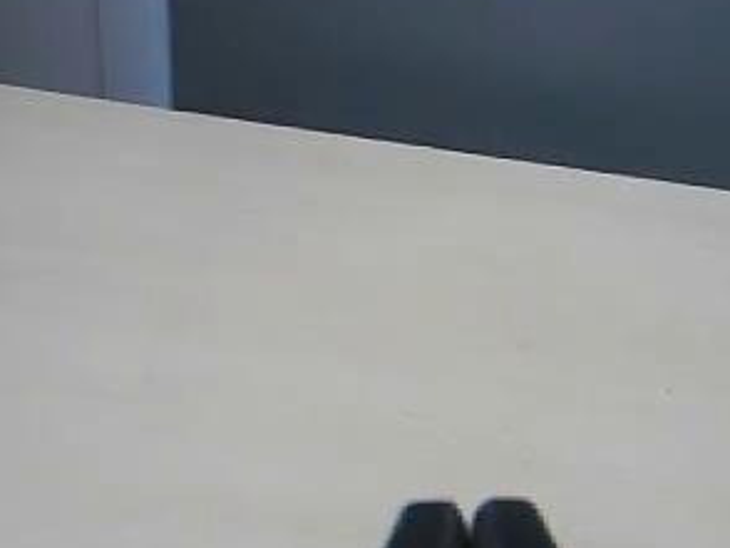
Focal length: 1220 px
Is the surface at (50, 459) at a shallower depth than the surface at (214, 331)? Yep.
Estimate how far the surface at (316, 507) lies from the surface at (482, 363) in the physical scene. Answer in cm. Roughly 11.9 cm.
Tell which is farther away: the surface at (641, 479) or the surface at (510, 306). The surface at (510, 306).
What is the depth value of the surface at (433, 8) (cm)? Roughly 93.4 cm.
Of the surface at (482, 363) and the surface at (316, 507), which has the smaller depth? The surface at (316, 507).
